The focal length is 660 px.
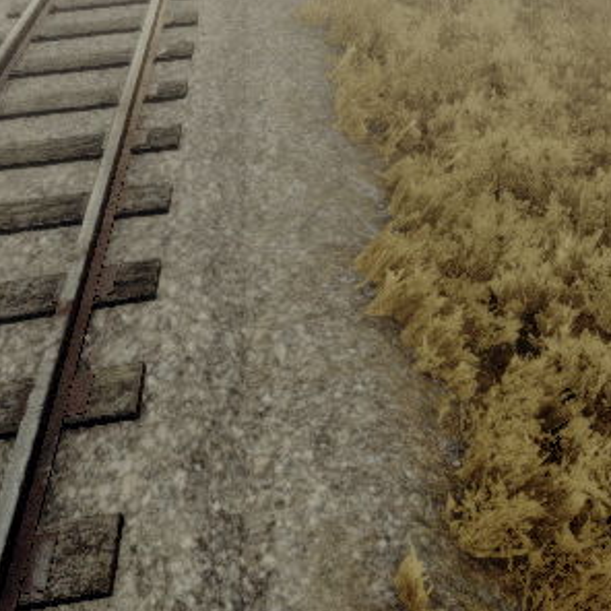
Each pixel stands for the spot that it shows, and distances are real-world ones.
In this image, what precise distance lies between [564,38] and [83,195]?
5772 mm

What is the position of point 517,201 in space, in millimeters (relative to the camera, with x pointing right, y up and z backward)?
(1889, 925, -5619)

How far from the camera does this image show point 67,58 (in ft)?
25.4

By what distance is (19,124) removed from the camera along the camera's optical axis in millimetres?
6780

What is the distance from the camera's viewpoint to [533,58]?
774 cm

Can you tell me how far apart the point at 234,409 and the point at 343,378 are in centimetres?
68

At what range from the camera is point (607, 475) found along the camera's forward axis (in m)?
3.76

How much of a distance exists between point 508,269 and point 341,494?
8.36ft

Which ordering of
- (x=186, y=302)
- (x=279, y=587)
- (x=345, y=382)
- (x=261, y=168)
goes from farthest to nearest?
(x=261, y=168) > (x=186, y=302) > (x=345, y=382) > (x=279, y=587)

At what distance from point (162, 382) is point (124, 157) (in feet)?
8.59

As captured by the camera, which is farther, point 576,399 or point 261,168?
point 261,168

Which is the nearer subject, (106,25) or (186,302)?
(186,302)

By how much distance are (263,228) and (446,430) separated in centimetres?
226

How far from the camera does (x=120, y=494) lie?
11.7 ft

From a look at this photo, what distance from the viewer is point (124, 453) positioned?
12.3 ft

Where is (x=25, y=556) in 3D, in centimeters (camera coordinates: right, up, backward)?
(-127, -116, -333)

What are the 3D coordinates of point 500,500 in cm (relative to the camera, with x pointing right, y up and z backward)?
(95, -94, -313)

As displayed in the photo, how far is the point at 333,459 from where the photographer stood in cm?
369

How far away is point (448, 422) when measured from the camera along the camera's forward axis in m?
4.04

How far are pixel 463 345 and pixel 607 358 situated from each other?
1.05 m

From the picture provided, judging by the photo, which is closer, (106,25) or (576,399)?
(576,399)

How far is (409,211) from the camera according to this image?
560cm

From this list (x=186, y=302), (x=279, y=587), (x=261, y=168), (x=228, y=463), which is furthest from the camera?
(x=261, y=168)
